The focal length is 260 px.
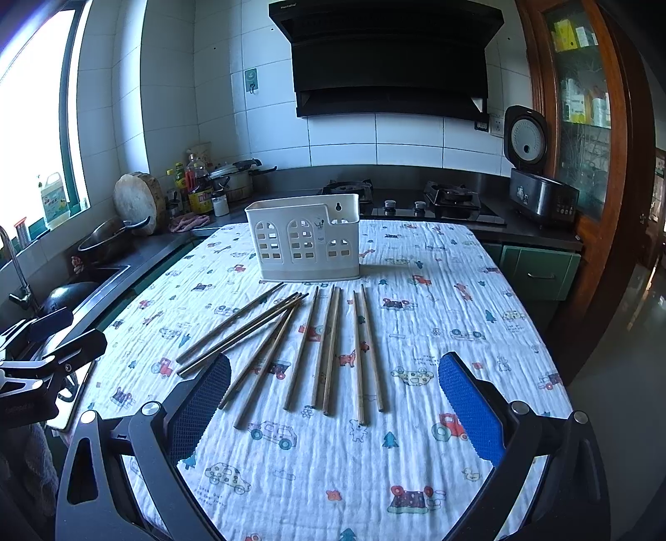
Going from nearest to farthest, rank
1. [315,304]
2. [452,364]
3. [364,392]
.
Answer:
[452,364] < [364,392] < [315,304]

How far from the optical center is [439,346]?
0.312m

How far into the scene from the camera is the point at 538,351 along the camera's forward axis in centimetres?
27.1

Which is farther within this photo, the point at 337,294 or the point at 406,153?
the point at 406,153

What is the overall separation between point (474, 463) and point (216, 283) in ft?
1.718

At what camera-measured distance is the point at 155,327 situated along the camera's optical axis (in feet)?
1.246

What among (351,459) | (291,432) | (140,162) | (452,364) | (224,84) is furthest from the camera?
(224,84)

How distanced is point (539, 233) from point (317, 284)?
2.720 ft

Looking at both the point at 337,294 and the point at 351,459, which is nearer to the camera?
the point at 351,459

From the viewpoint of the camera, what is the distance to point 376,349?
320 millimetres

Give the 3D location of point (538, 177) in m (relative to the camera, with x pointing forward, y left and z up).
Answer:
(0.686, -0.796, 0.409)

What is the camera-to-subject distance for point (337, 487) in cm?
17.6

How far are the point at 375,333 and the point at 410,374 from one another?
83 mm

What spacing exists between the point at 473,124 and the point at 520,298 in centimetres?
84.2

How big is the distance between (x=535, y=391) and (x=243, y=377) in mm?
368

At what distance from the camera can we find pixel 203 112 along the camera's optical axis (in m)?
1.086

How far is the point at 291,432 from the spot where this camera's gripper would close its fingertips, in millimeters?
157

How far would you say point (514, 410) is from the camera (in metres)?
0.060

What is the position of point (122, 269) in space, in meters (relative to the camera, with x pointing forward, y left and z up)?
(0.645, 0.701, 0.045)

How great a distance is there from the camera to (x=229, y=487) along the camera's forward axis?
17.1 centimetres

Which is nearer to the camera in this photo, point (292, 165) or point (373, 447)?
point (373, 447)

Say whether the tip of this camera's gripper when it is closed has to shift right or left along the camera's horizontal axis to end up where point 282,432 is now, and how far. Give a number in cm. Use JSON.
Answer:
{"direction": "left", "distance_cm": 5.2}

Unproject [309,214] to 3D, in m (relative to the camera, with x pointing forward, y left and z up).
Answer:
(0.403, 0.037, 0.110)

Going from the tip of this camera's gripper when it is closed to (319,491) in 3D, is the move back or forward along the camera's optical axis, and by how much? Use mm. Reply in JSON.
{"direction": "forward", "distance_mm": 43}

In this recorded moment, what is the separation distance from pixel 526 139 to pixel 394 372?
120.4cm

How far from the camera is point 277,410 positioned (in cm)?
25.1

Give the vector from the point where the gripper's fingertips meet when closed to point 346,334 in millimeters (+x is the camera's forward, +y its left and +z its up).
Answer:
(219, -18, -34)
